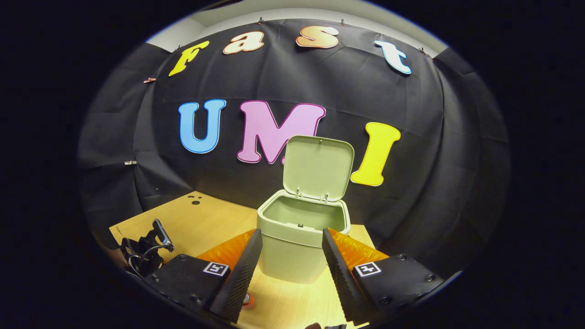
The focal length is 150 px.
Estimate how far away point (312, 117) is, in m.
0.526
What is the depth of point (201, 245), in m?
0.403
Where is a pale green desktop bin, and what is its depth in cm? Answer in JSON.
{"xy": [305, 208], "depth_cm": 46.2}
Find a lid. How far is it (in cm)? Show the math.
Location: (317, 156)
Endpoints: (284, 163), (350, 172)
Size in pixels = sqrt((350 - 284)^2 + (172 - 163)^2) = 67 px
True size ≈ 19.3 cm
Depth = focal length * true size / size in pixels = 150 * 19.3 / 67 = 43.2 cm
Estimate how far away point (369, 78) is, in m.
0.432
